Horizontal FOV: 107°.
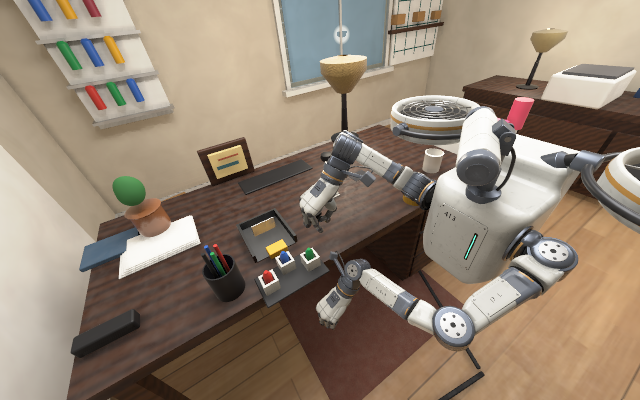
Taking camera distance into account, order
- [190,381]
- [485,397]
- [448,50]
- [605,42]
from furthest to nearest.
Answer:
[448,50]
[605,42]
[190,381]
[485,397]

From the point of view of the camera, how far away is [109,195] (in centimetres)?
226.9

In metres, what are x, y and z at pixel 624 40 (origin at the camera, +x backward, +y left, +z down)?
(-2.101, -2.674, -1.401)

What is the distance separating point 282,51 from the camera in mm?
2420

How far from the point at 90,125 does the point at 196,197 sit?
150.0cm

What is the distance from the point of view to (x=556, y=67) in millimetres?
2520

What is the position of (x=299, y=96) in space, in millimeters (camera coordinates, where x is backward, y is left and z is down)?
(-2793, 239, -1208)

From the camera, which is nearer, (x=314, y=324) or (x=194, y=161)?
(x=314, y=324)

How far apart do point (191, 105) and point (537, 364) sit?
10.102 feet

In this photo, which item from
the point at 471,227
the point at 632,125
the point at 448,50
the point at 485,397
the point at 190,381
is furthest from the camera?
the point at 448,50

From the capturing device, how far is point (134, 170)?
2.278m

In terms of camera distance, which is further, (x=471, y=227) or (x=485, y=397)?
(x=485, y=397)

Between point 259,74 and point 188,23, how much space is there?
68.7 cm

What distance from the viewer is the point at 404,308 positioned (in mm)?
571

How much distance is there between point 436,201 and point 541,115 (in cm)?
227.1

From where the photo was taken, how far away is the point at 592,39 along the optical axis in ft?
7.374

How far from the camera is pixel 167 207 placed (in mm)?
1249

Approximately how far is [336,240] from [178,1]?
227.5cm

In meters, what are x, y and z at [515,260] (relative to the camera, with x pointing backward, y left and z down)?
(-0.540, -0.441, 0.137)

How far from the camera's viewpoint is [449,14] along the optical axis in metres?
3.170

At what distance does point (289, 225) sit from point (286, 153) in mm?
2154

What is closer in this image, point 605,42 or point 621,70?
point 621,70

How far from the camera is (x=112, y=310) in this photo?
81.1cm
